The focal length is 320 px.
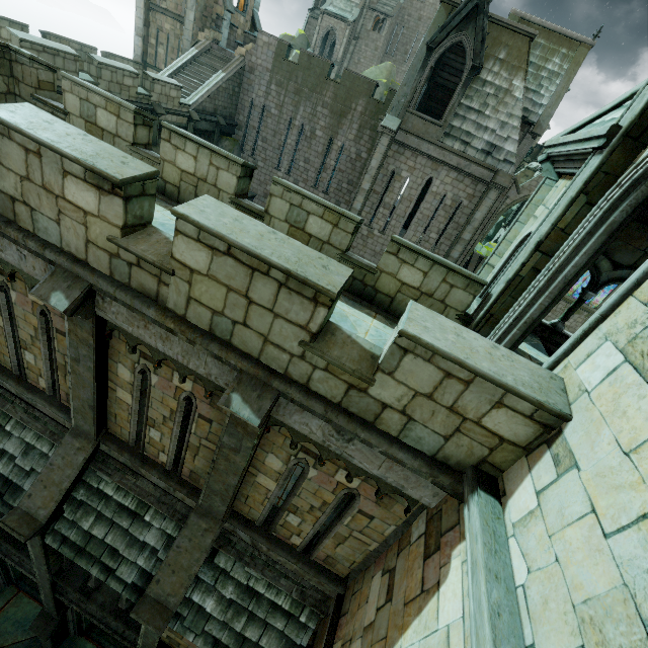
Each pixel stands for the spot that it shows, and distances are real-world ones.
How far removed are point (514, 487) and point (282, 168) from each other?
25.4 meters

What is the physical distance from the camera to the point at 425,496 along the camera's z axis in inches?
176

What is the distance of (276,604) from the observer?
268 inches

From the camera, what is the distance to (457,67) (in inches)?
906

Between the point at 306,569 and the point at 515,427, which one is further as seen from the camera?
the point at 306,569

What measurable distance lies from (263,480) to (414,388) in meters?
3.73

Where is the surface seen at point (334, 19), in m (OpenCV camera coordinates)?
(1.42, -40.64, 43.28)

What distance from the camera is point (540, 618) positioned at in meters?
2.58

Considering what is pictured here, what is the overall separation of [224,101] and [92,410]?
23.3 metres

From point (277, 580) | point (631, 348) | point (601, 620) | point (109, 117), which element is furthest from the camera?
point (109, 117)

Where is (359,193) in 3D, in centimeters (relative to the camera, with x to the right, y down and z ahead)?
(219, -792, 1973)

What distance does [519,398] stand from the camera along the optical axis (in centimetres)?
342

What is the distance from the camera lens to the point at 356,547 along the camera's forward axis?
590cm

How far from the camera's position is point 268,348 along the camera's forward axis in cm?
429

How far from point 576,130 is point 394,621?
987cm

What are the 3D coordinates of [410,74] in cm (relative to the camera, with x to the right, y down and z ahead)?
(470, -1354, 1758)

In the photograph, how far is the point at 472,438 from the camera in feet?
12.7

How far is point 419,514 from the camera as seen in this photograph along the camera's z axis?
5406mm

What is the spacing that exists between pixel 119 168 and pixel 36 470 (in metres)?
7.37

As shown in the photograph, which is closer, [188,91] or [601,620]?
[601,620]

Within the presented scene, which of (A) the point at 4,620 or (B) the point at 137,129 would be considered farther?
(A) the point at 4,620

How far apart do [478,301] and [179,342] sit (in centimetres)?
687

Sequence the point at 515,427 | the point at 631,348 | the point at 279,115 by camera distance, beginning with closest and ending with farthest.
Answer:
the point at 631,348, the point at 515,427, the point at 279,115
